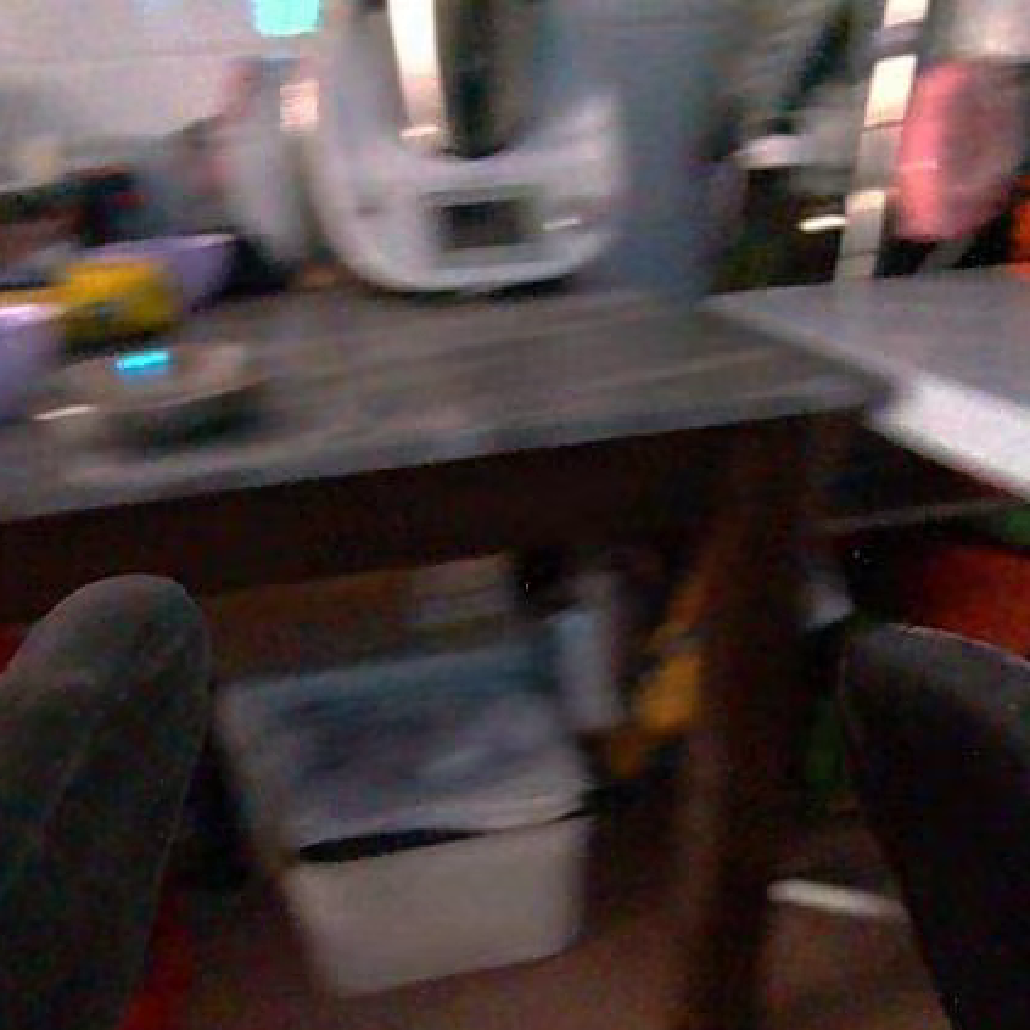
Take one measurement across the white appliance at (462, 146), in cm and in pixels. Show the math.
True span ≈ 29.5 cm
Edge pixels: (305, 146), (622, 146)
Apparent span = 622 - 305 = 317 px
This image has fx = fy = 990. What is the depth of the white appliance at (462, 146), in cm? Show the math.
Depth = focal length * true span / apparent span = 990 * 29.5 / 317 = 92.1 cm
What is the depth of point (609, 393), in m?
0.601
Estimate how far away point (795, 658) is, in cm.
71.2
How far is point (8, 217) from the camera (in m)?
0.933
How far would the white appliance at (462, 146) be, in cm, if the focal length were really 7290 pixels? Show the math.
Depth = focal length * true span / apparent span = 7290 * 29.5 / 317 = 678.4 cm
